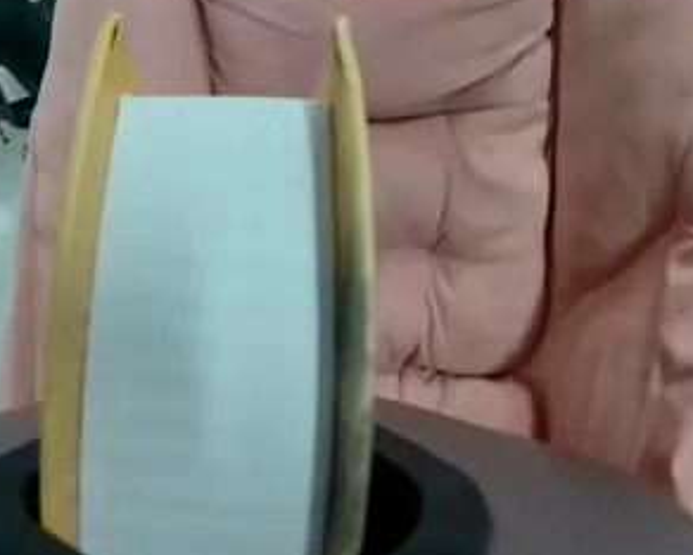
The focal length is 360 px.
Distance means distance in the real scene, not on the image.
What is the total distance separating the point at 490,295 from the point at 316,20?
31.7cm

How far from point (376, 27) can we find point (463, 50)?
8.5cm

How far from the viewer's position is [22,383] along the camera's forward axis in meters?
0.206

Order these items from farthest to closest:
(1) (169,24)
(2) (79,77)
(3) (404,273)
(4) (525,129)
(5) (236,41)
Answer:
(3) (404,273)
(4) (525,129)
(5) (236,41)
(1) (169,24)
(2) (79,77)

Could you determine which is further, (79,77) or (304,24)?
(304,24)

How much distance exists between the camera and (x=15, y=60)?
67.2 cm

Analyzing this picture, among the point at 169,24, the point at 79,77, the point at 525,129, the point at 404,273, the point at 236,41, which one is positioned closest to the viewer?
the point at 79,77

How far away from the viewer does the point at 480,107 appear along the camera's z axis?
0.336 meters

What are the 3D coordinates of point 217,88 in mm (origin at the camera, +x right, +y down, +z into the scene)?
(-120, -186, 304)

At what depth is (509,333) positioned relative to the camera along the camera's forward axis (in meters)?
0.394

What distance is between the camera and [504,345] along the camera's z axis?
1.309ft

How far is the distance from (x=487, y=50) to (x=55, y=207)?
41.0 cm

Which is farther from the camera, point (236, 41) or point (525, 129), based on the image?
point (525, 129)

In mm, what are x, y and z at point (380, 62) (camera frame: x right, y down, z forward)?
(41, -192, 300)

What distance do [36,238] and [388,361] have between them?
1.261 feet

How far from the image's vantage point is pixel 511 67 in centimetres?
31.2

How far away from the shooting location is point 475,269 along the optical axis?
0.388 meters

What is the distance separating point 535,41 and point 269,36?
255 millimetres

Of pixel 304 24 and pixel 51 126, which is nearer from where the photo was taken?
pixel 51 126

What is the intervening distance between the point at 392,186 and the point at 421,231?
0.057 metres

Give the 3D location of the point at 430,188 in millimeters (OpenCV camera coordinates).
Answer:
(87, -87, 366)

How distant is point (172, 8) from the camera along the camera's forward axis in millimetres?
235

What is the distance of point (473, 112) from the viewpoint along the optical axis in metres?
0.341
